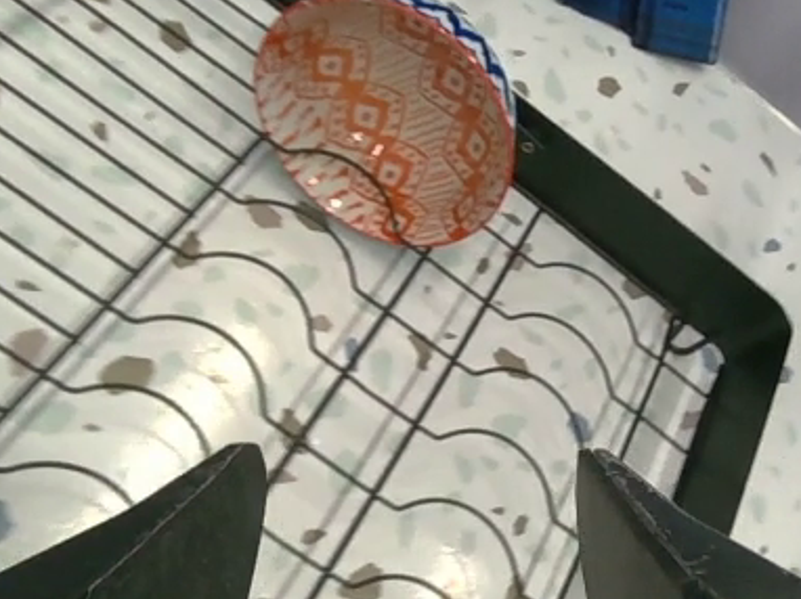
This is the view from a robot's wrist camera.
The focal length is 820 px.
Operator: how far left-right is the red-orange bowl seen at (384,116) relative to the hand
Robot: left by 25 mm
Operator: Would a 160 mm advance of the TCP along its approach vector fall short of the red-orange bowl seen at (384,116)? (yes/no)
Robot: yes
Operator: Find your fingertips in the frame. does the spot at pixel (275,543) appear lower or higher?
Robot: lower
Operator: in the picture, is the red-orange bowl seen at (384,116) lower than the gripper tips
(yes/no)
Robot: no
